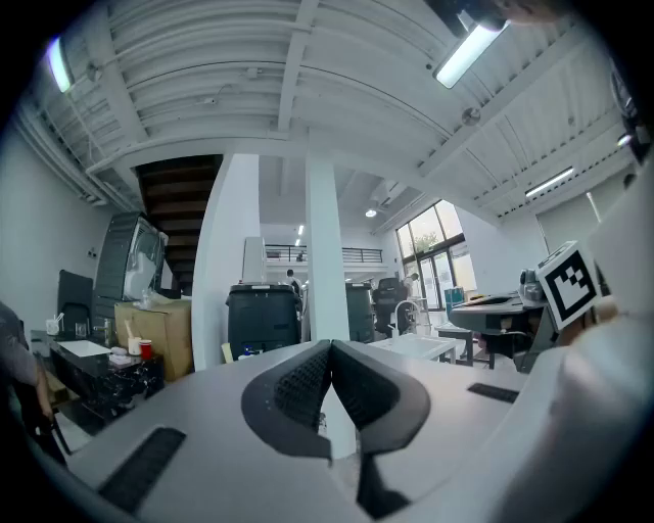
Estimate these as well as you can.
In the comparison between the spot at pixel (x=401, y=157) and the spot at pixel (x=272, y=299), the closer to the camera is the spot at pixel (x=272, y=299).
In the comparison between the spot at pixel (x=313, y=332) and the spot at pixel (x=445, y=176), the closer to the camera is the spot at pixel (x=313, y=332).
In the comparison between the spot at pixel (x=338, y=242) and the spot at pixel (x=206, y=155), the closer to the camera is the spot at pixel (x=338, y=242).
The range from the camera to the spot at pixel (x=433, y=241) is 5.25 m.
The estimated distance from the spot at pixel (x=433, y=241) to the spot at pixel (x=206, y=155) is 6.77 m.
